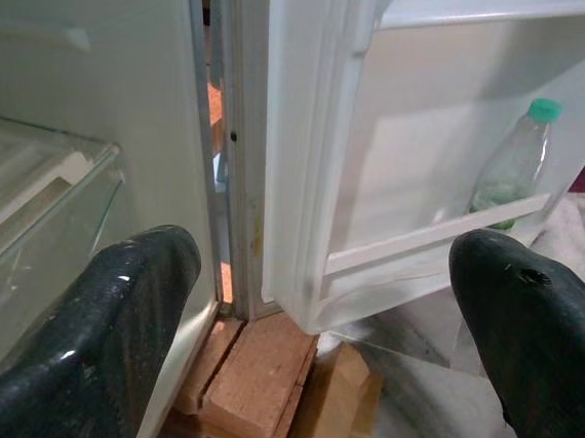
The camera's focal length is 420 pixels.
From where this photo was taken, how far away is the green cap at (544, 110)? Answer: 0.463 m
Depth reading at the point at (110, 343)? Answer: 0.059 m
Order the point at (162, 316) and the point at (196, 371) by distance to the camera: which is closest? Answer: the point at (162, 316)
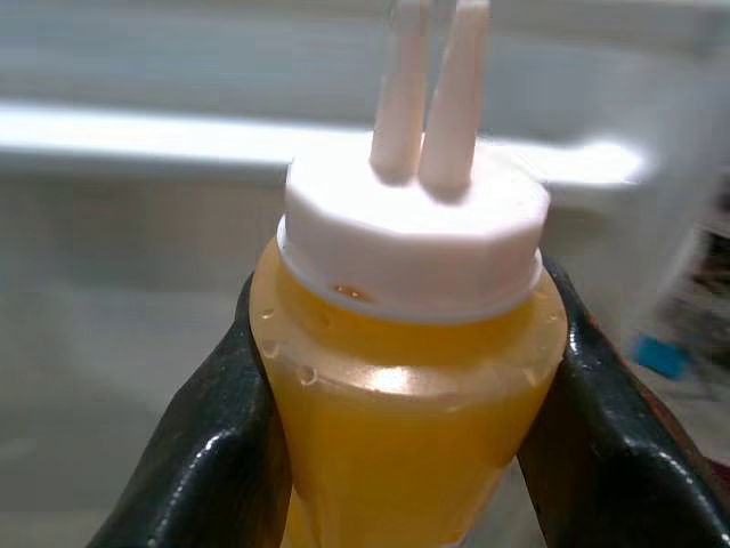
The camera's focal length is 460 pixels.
From where this photo was taken, how far away is the point at (351, 241)? Answer: 0.055 m
Depth reading at the point at (441, 437)? Answer: 0.057 m
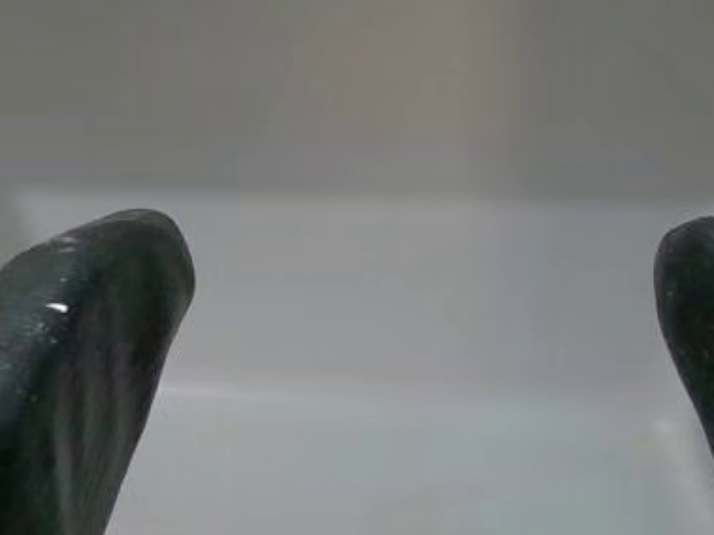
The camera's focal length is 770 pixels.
From where this photo was taken, how far away is the point at (494, 522)? Answer: 0.278 m
Depth reading at the point at (32, 394)? Answer: 0.062 m
